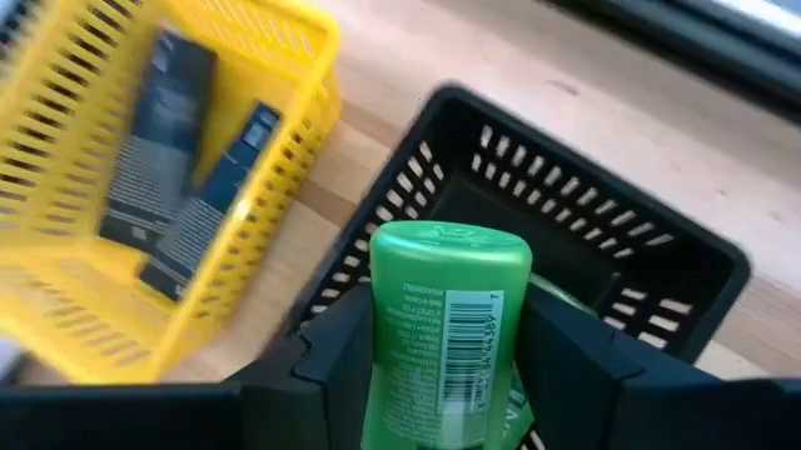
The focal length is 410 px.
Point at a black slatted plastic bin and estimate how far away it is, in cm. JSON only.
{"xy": [477, 170], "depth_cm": 17.1}
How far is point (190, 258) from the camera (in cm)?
17.7
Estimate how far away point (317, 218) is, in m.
0.190
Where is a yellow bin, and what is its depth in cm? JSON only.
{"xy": [102, 326], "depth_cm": 16.2}
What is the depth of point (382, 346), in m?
0.090
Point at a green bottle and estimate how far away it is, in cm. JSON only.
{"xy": [448, 268], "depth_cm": 8.2}
